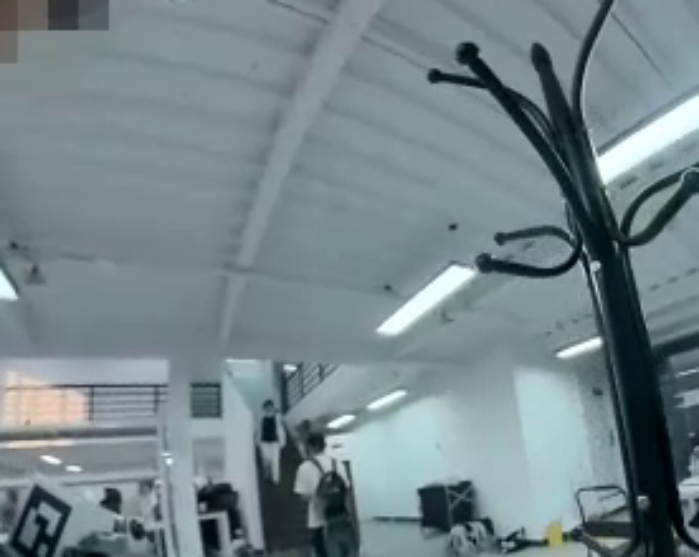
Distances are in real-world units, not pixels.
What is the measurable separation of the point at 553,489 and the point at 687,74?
13.748 ft

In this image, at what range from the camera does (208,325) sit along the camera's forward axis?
4.211 metres

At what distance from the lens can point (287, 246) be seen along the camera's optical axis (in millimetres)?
3073

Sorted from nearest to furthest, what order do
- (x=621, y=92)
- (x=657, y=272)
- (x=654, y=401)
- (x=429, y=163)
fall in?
(x=654, y=401), (x=621, y=92), (x=429, y=163), (x=657, y=272)

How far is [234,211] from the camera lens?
2.732 m

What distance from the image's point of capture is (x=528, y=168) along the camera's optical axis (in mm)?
2292

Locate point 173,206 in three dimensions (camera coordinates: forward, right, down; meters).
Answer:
(2.650, -1.127, -0.489)

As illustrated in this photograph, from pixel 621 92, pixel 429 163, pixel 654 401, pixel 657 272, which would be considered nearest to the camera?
pixel 654 401

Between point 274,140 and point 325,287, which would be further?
point 325,287

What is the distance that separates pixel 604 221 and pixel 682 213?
316.1cm

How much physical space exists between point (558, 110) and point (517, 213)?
2415 millimetres

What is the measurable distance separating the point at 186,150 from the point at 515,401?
12.712ft

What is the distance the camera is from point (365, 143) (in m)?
2.235

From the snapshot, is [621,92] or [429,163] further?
[429,163]

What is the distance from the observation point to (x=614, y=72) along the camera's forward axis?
5.295 ft

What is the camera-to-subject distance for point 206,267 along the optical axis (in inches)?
122.42

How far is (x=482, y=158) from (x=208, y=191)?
5.377 ft

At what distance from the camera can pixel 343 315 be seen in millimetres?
4145

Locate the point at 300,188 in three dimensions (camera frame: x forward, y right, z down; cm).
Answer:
(255.9, -30.9, -55.0)

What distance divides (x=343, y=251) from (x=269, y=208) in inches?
35.32

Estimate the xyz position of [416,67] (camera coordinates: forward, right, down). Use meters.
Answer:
(1.808, 0.247, -0.994)

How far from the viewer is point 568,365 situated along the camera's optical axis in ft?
14.300

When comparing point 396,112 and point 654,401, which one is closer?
point 654,401
